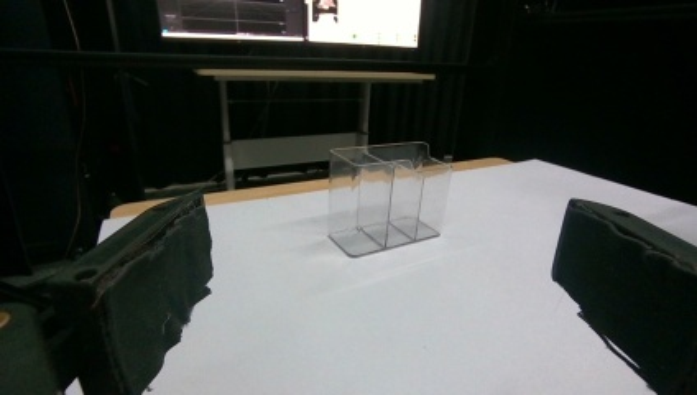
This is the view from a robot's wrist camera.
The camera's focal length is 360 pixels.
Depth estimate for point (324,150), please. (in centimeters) About 199.5 cm.
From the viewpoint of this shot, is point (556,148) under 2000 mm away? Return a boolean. True
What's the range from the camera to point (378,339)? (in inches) About 10.6 in.
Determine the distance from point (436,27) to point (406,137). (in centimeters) About 83.7 cm.
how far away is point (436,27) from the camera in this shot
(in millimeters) About 2113 mm.
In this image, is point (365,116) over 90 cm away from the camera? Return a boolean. True
